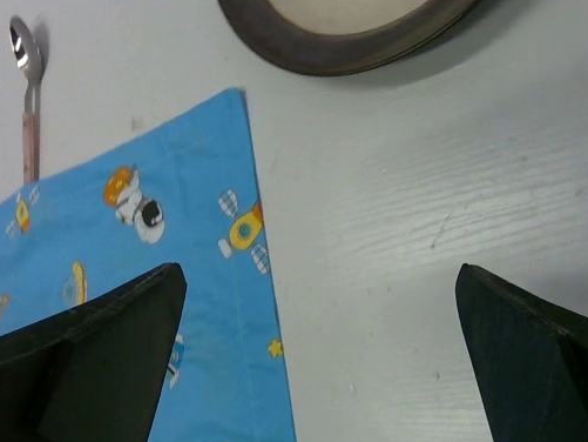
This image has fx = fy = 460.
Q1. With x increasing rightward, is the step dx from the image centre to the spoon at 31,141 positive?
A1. no

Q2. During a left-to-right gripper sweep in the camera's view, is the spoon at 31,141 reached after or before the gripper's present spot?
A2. before

